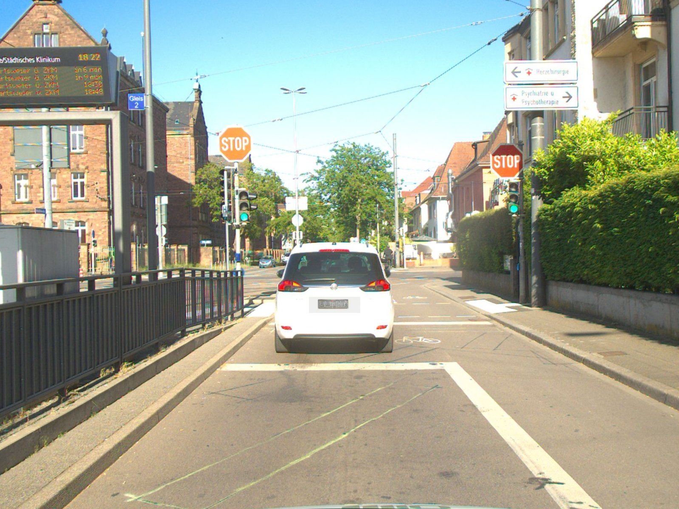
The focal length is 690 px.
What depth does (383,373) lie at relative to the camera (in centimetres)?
901

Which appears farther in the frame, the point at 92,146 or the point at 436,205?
the point at 436,205

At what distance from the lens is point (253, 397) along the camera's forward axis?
7332 millimetres

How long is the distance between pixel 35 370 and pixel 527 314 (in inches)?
458

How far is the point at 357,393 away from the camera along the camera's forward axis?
7.48 m

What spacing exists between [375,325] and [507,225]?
39.2ft

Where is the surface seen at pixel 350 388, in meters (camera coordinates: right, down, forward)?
(0.13, 1.45, 7.76)

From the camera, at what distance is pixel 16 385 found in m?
4.89

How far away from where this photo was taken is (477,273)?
25682 millimetres

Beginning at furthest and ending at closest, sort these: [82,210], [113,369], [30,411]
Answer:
[82,210]
[113,369]
[30,411]

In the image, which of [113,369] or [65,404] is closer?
[65,404]

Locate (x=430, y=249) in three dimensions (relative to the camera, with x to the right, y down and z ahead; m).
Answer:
(8.57, -0.47, 64.46)

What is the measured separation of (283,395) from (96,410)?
2.09m

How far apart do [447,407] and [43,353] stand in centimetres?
378

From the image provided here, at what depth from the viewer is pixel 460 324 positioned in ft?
46.7

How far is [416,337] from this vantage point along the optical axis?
40.3ft

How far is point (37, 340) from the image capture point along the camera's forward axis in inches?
208

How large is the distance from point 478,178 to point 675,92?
33.7 m

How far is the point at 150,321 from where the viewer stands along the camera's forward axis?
8193 mm

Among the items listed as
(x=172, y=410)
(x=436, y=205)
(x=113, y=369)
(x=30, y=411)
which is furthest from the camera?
(x=436, y=205)

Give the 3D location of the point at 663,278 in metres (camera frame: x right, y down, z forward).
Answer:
(4.95, 0.35, 10.34)

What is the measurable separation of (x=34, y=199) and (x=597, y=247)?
5415 cm

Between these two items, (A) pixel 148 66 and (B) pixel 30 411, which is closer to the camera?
(B) pixel 30 411
